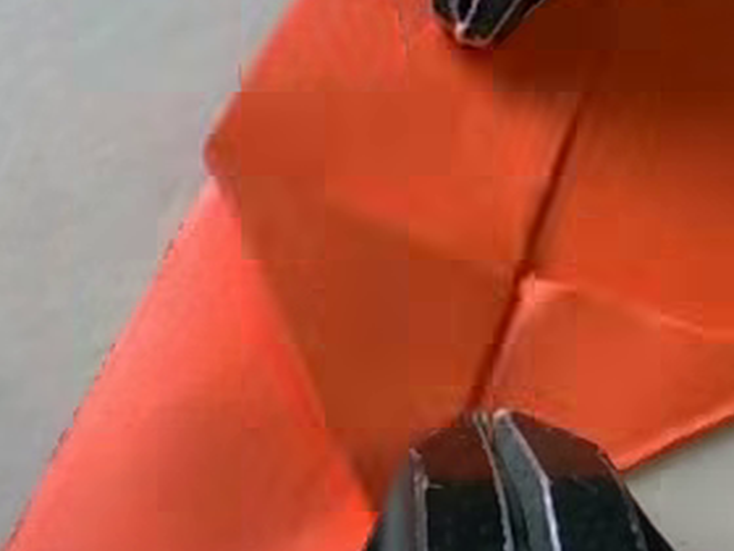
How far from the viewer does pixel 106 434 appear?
0.106 meters

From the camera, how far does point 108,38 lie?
0.137m

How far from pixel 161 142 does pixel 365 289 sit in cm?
3.5

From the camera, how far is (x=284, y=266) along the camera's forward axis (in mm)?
112

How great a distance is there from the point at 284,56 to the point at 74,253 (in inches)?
1.40

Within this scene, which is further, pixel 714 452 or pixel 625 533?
pixel 714 452

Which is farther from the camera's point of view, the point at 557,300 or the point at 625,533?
the point at 557,300

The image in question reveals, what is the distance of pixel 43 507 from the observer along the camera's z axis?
4.05 inches

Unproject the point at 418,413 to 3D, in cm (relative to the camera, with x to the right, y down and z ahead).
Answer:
(0.5, 1.4, 10.3)

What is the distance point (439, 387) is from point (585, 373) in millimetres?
17

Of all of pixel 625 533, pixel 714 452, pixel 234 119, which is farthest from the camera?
pixel 234 119

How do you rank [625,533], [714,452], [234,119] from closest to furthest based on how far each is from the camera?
[625,533]
[714,452]
[234,119]

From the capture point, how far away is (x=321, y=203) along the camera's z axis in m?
0.118

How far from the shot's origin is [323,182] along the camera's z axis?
0.392 ft

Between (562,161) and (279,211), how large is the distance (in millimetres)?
33

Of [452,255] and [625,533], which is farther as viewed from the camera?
[452,255]

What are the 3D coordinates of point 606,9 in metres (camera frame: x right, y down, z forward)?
(0.030, -0.033, 0.133)

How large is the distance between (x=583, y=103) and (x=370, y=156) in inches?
1.06

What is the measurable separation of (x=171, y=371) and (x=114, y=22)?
0.053m

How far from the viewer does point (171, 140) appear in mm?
127

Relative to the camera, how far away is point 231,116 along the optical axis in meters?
0.127

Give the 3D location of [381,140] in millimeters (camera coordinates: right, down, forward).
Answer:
(2, -15, 123)

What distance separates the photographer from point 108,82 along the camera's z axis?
133 mm
